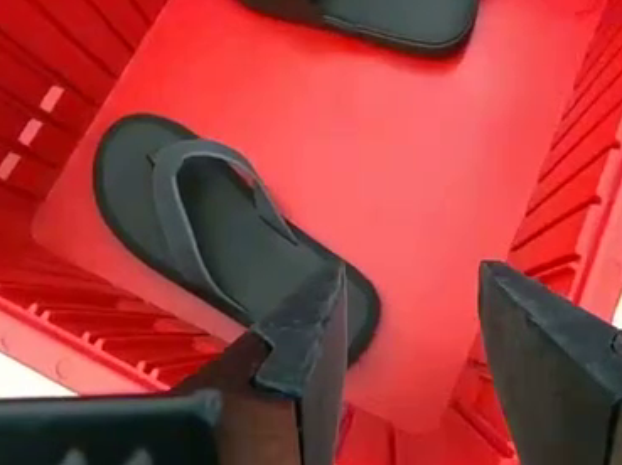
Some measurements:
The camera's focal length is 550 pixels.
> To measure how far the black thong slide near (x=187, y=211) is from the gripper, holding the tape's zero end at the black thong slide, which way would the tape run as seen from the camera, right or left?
Right
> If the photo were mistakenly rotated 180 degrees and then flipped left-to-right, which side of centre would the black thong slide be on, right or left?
Left
